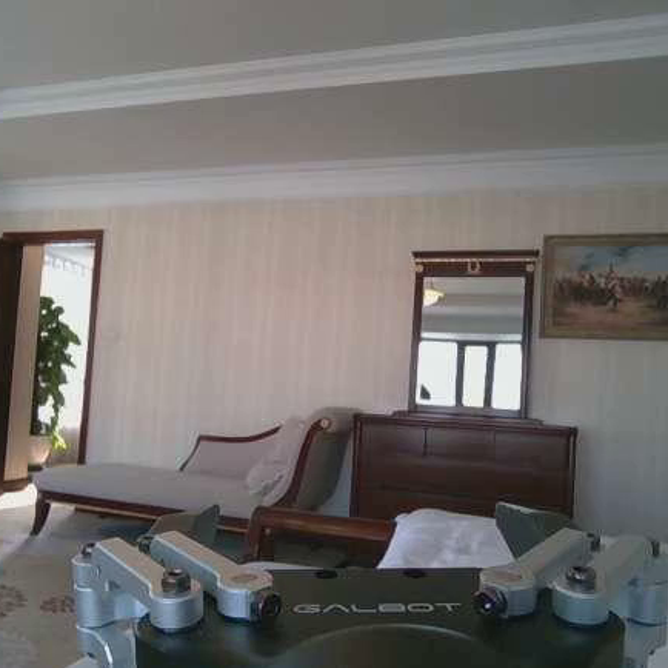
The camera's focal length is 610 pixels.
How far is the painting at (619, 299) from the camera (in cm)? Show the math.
True span ≈ 58.0 cm
Edges: (619, 236), (619, 337)
Span in pixels = 337 − 236 = 101 px
Depth = focal length × true span ÷ span in pixels = 610 × 58.0 ÷ 101 = 350.3 cm
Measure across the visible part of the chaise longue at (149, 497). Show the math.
True span ≈ 190.0 cm
Edges: (32, 523), (342, 456)
Span in pixels = √((342 − 32)² + (523 − 456)²) = 317 px
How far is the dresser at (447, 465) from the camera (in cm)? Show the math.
True span ≈ 112.4 cm
Edges: (354, 465), (574, 465)
Span in pixels = 574 − 354 = 220 px
Depth = focal length × true span ÷ span in pixels = 610 × 112.4 ÷ 220 = 311.7 cm
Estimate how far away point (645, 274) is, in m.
3.384
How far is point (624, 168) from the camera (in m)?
3.444
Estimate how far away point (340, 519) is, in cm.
184.9
